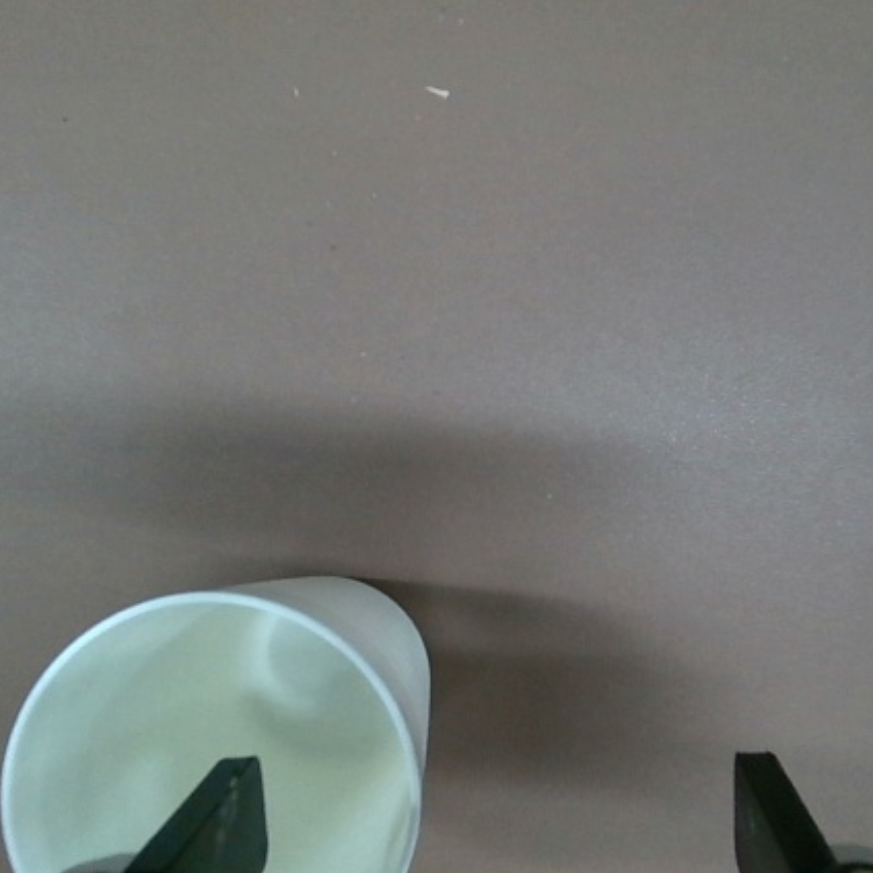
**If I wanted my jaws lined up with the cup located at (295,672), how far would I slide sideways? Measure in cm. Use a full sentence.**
The lateral shift required before the jaws line up with the cup is 6.0 centimeters to the left.

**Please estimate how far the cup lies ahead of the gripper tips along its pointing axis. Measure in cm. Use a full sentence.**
Along where the gripper points, the separation between its tips and the cup is 6.0 centimeters.

